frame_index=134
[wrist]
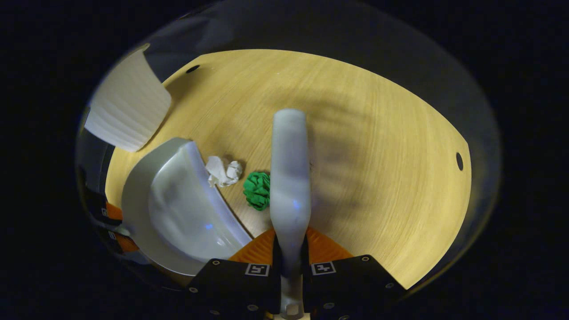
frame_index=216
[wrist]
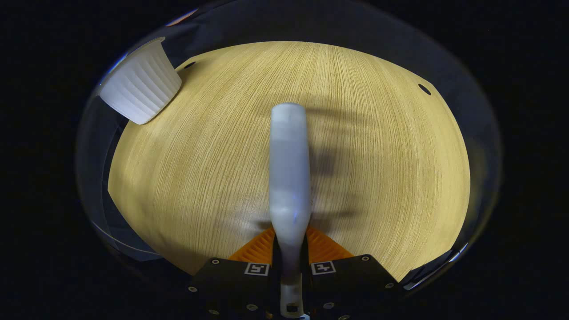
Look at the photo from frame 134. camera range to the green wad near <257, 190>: 0.16m
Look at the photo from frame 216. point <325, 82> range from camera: 0.19m
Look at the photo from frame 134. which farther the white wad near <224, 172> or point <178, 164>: point <178, 164>
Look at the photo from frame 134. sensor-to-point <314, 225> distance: 0.15m
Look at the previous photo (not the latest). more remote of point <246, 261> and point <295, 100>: point <295, 100>
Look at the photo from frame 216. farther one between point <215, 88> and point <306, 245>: point <215, 88>
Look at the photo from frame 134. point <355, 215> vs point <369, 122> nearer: point <355, 215>
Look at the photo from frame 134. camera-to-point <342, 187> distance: 0.16m
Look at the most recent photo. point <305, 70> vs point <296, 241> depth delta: 0.10m
